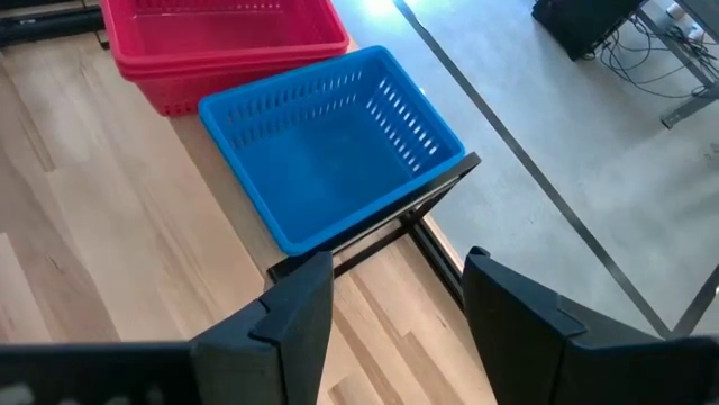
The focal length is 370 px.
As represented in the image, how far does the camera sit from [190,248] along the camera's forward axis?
387 mm

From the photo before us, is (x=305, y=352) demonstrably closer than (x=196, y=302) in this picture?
Yes

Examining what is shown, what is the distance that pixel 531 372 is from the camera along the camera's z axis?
7.0 cm

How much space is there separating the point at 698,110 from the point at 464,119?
2.045 metres

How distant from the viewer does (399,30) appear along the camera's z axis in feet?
6.397

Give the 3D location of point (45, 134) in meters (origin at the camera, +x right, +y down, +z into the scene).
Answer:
(-0.350, -0.075, 0.390)

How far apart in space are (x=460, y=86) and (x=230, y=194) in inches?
72.33

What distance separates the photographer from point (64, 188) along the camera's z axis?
1.227 ft

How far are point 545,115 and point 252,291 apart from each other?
2070 mm

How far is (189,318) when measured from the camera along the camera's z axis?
0.360 m

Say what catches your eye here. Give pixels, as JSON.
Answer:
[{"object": "blue basket", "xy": [331, 158]}]

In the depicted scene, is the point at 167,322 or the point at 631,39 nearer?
the point at 167,322

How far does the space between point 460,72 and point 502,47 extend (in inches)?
17.51

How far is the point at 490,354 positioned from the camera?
0.087m

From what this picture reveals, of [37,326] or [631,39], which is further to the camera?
[631,39]

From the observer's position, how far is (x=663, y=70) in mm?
2659

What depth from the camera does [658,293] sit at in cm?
174.5

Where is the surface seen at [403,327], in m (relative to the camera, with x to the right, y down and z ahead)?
(0.040, 0.144, 0.424)
